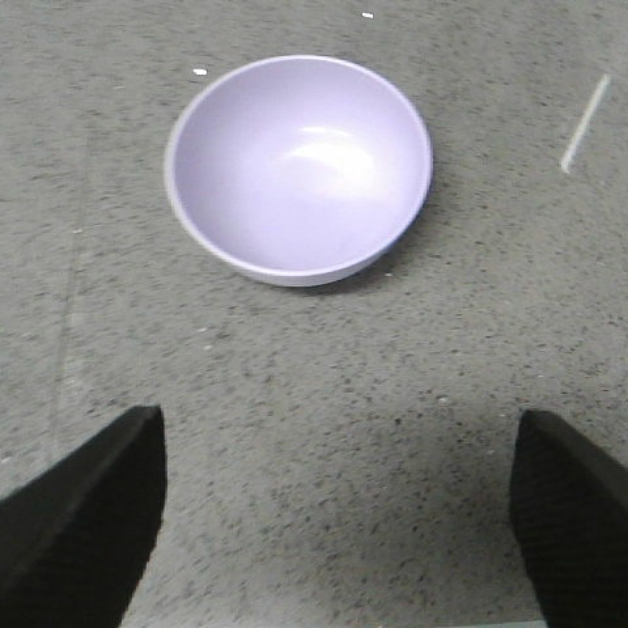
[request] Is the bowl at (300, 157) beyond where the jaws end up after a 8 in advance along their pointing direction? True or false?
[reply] True.
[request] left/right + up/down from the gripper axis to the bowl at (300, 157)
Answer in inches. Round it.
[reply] Move 1 in left and 0 in up.
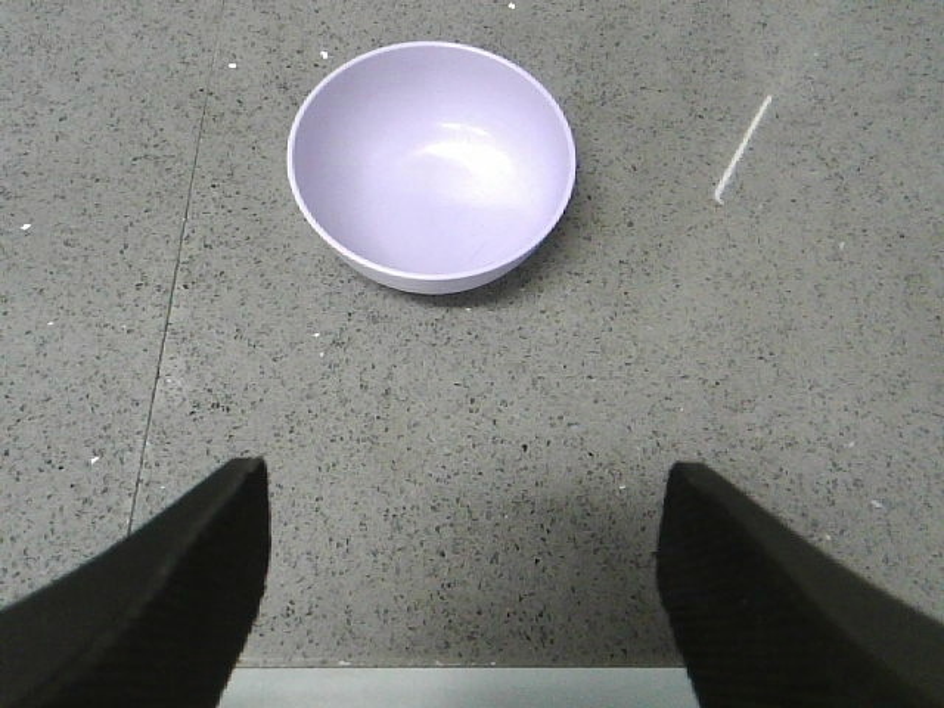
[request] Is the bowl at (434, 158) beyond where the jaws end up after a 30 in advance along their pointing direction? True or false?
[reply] False.
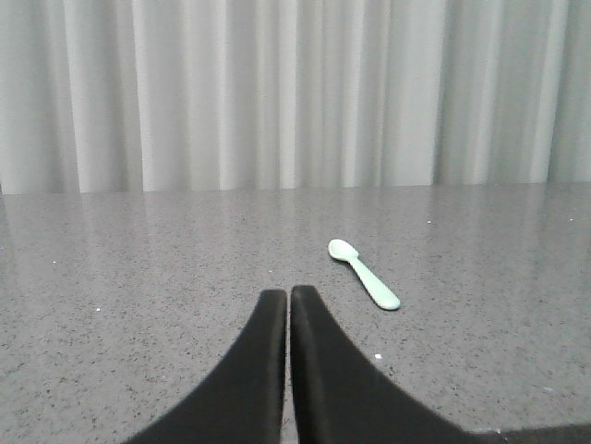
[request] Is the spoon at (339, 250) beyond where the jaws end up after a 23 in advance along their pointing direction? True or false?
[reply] False.
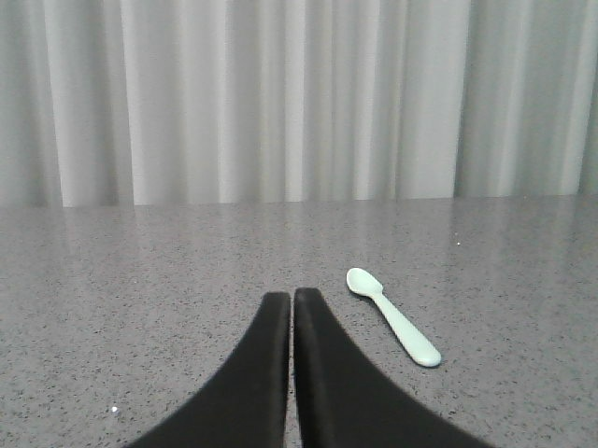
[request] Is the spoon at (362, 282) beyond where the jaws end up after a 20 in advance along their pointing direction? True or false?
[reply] False.
